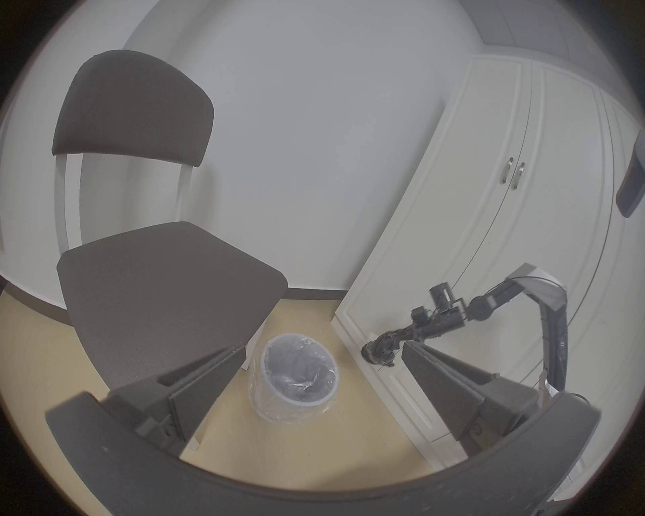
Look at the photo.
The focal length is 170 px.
(1) What distance is the spot at (198, 308) from the camera at?
Solution: 0.218 m
(2) What distance is the spot at (316, 293) from the camera at?
Solution: 1.124 m
(3) What distance is the spot at (295, 192) from the camera at?
Solution: 0.716 m
(4) What distance is the spot at (372, 133) from the camera at?
Solution: 0.698 m
(5) What distance is the spot at (302, 270) from the camera at?
Solution: 0.976 m
(6) What distance is the spot at (277, 130) from the camera at?
Solution: 0.540 m
(7) Can you tell how far the spot at (273, 186) is from the camera?
Solution: 0.659 m
